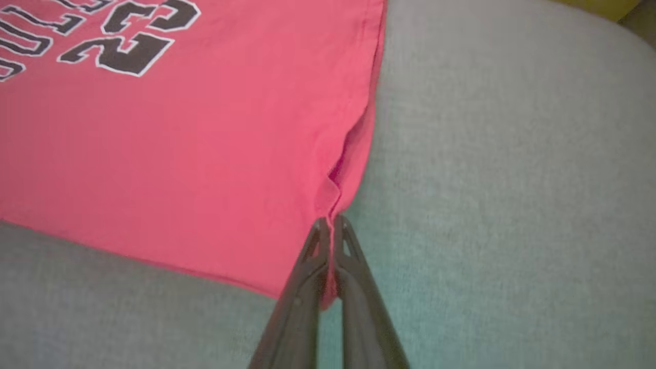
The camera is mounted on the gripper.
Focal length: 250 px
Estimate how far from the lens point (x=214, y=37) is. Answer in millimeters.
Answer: About 196 mm.
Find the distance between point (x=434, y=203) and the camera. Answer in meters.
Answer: Maybe 0.169 m.
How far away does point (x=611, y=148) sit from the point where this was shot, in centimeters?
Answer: Close to 20.2 cm.
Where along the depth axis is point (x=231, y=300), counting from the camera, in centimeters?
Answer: About 14.6 cm.
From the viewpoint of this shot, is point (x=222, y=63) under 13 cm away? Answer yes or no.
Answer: No
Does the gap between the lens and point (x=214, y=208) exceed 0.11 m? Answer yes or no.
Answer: Yes
